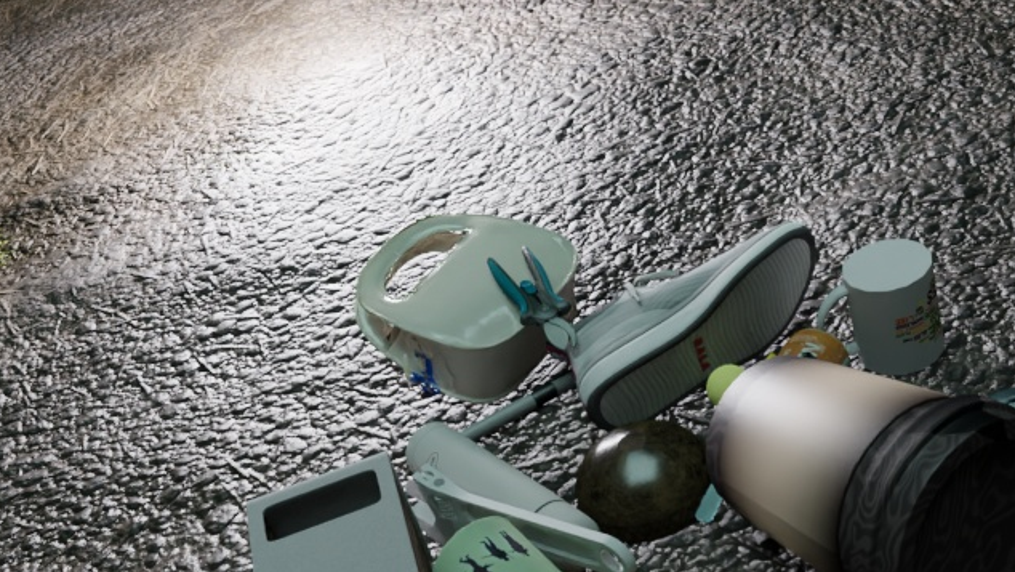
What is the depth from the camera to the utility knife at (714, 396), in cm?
122.1
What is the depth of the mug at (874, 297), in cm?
124.8
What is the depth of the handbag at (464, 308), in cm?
141.3
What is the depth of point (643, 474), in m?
1.174
